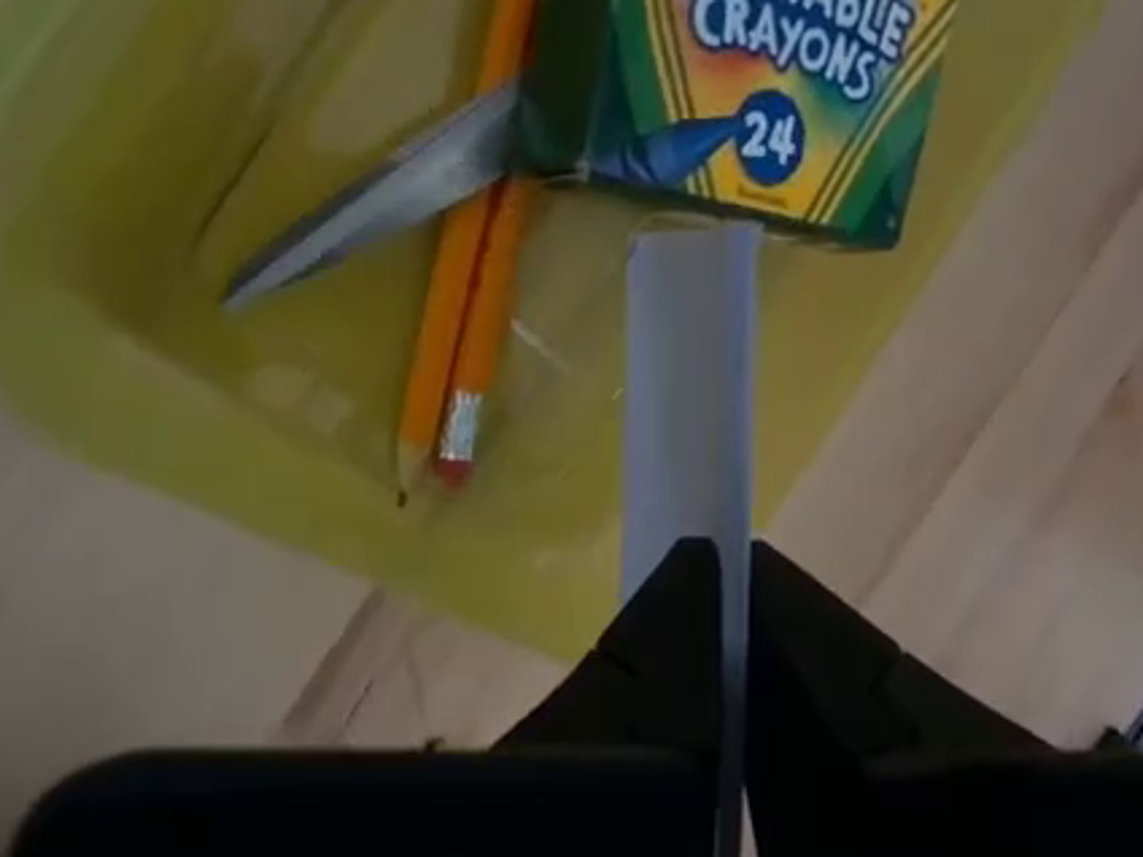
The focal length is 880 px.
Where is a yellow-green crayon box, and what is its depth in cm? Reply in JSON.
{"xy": [731, 79], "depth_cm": 14.7}
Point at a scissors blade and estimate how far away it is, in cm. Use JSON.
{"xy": [448, 163], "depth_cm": 15.6}
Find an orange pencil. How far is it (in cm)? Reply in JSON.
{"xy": [502, 39], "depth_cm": 15.7}
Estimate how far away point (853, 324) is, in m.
0.228
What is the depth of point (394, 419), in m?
0.172
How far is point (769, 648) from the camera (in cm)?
7.9
